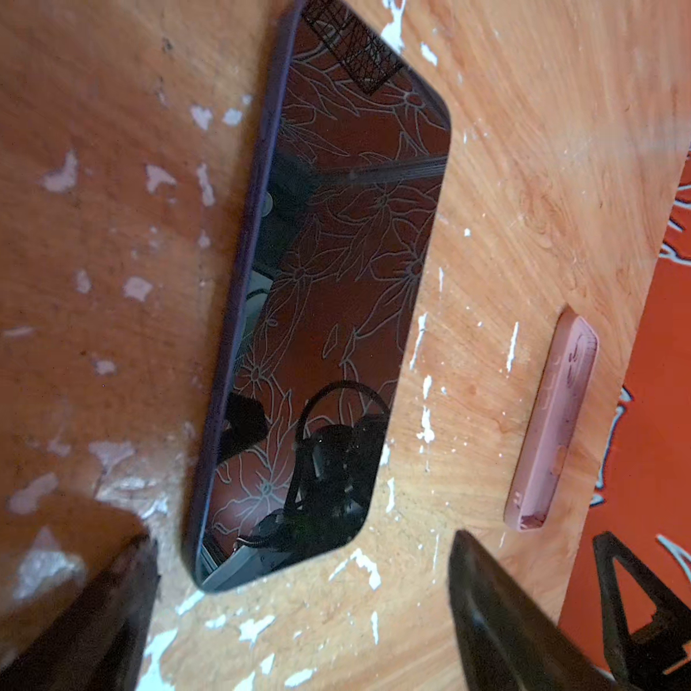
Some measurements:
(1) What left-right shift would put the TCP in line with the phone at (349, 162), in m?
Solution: right: 0.017 m
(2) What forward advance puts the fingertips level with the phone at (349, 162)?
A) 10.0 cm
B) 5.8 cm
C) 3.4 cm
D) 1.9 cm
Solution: B
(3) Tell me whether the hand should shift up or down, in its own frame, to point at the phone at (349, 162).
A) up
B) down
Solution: A
